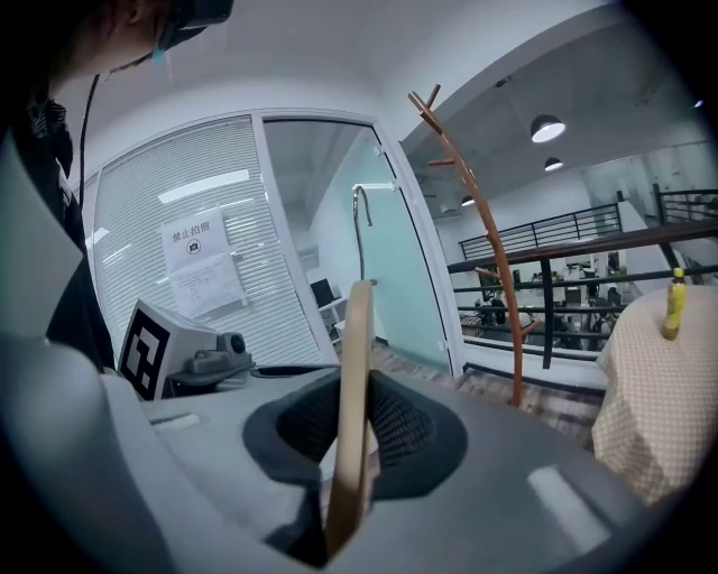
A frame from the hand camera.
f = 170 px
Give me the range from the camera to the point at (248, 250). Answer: 2.3 ft
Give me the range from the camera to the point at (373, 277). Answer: 7.0 ft
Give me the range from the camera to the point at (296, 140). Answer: 7.2 ft
